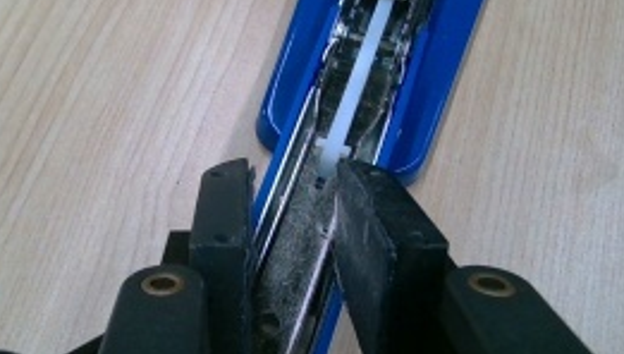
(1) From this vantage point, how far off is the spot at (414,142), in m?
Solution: 0.147
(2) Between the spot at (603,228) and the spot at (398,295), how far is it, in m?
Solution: 0.102
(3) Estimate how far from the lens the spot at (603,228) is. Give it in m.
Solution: 0.155
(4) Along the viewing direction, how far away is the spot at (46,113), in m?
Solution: 0.154
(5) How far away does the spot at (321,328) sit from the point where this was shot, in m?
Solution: 0.097
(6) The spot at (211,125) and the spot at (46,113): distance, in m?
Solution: 0.052
